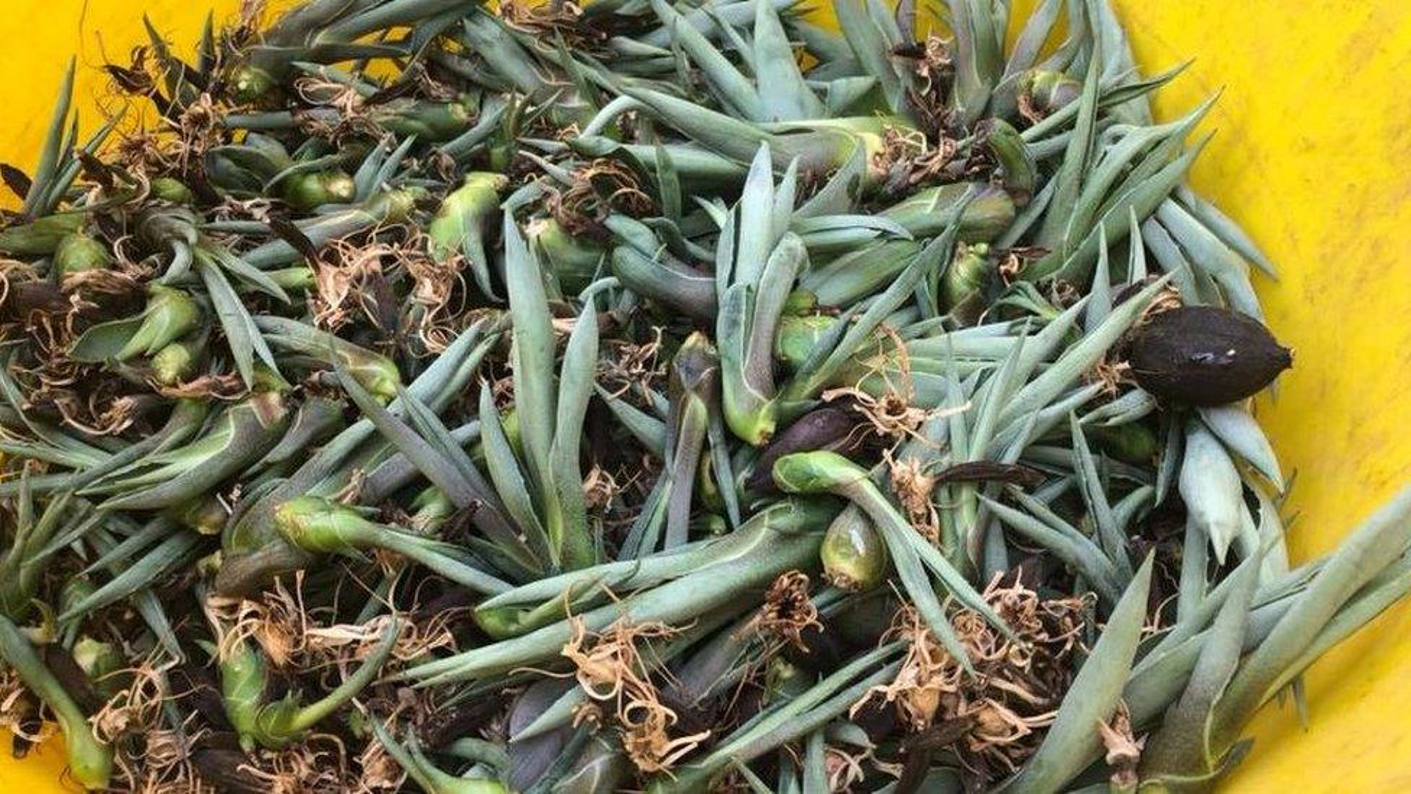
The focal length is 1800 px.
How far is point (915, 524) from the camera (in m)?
0.46
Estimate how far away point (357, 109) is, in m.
0.59
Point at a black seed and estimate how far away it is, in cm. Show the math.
Position in the image: (1204, 356)
Opposite edges: (1128, 353), (1293, 357)
Size in pixels = √((1293 − 1128)² + (357 − 353)²) = 165 px
Physical size ≈ 4.5 cm
Distance from the camera = focal length × physical size / size in pixels = 1800 × 4.5 / 165 = 49.1 cm
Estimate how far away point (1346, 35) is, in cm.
53.8
